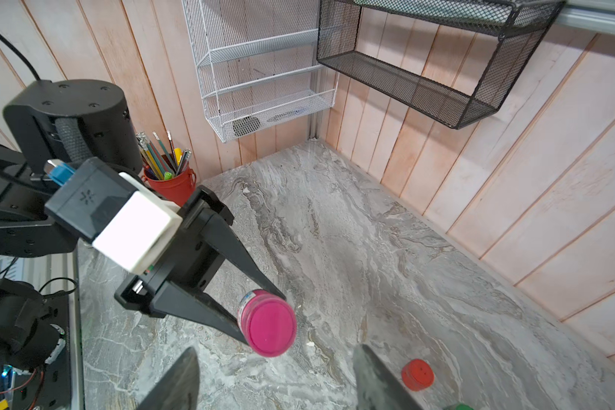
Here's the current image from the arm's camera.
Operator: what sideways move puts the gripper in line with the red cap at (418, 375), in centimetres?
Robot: 19.5 centimetres to the right, roughly.
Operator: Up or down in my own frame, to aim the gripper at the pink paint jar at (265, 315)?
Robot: Move down.
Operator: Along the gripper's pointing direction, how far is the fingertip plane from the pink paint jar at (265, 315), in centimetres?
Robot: 4.9 centimetres from the fingertips.
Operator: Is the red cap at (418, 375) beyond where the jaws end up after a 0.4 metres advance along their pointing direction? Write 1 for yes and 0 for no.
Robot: 0
